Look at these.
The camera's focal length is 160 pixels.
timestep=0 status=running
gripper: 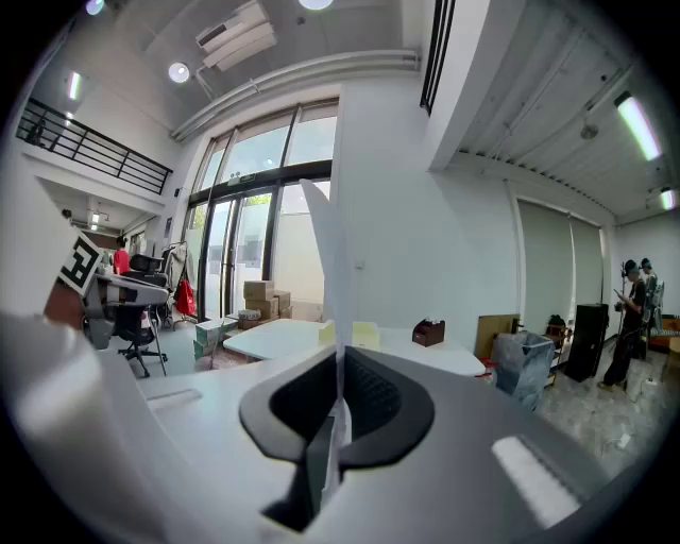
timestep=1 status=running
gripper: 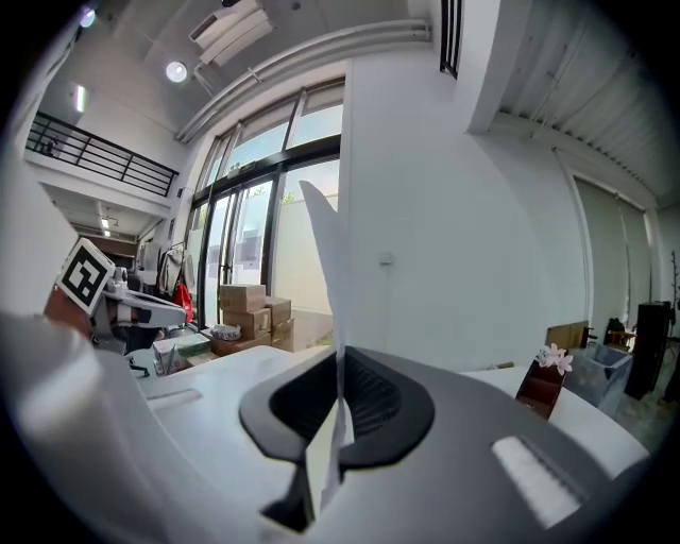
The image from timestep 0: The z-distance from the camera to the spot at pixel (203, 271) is 2.5m.
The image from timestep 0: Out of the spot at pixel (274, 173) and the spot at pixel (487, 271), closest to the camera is the spot at pixel (487, 271).
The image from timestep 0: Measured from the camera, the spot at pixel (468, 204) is 1.5m away.
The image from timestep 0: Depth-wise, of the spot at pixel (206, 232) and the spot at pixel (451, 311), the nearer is the spot at pixel (451, 311).
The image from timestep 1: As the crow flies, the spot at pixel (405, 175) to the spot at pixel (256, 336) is 1.6m.
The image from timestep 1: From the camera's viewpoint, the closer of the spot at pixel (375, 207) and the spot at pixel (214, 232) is the spot at pixel (375, 207).
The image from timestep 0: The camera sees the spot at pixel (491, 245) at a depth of 1.4m.
